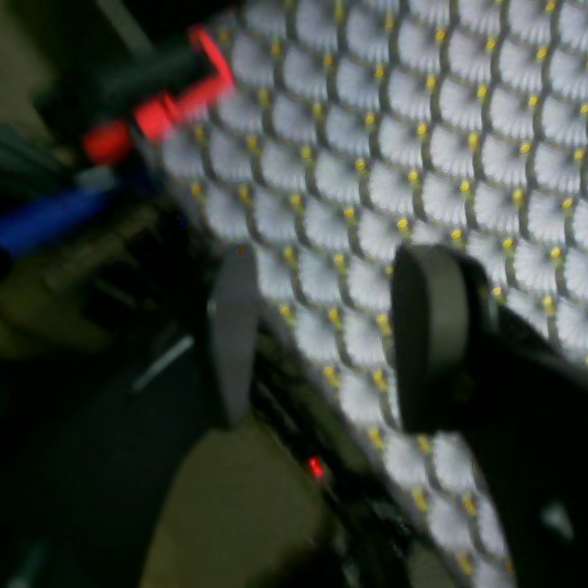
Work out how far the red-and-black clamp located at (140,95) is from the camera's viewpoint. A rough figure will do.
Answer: About 21 centimeters.
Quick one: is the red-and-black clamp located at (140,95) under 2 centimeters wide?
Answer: No.
